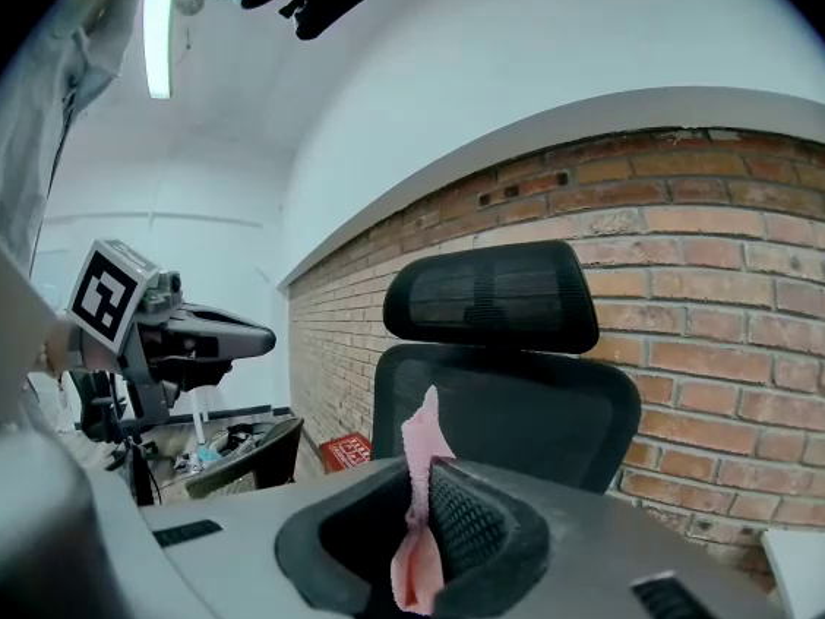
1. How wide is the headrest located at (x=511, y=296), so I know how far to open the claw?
17.3 cm.
